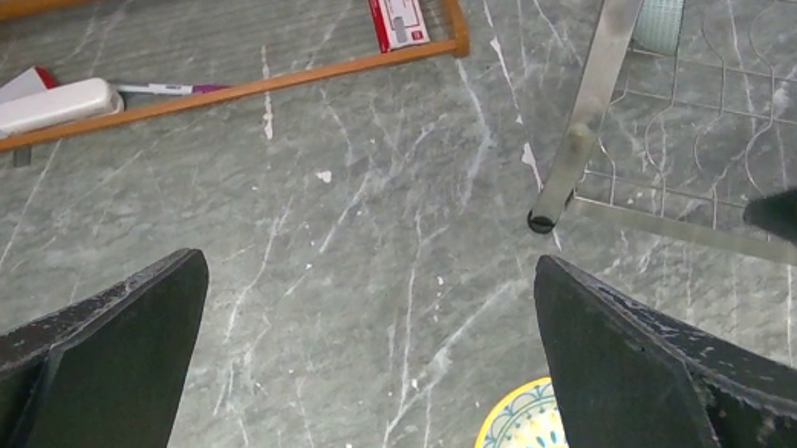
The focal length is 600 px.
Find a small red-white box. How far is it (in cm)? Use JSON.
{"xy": [396, 14], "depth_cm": 56.1}
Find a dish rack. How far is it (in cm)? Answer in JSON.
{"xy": [716, 124], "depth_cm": 52.4}
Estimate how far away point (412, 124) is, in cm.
54.4
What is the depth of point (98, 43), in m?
0.602
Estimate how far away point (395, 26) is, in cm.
55.7
